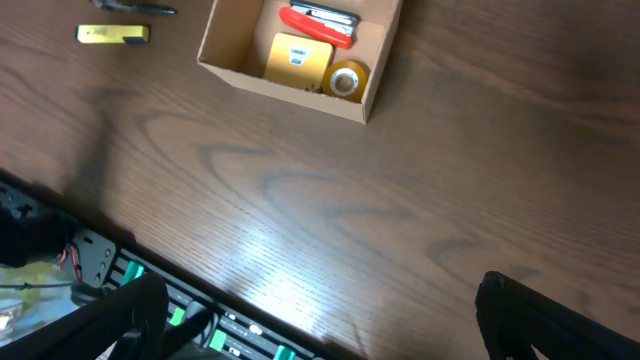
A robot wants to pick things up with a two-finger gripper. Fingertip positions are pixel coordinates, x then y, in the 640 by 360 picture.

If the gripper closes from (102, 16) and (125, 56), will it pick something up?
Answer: Yes

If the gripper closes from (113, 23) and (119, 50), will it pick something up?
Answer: Yes

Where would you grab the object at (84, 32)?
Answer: [[113, 51], [115, 22]]

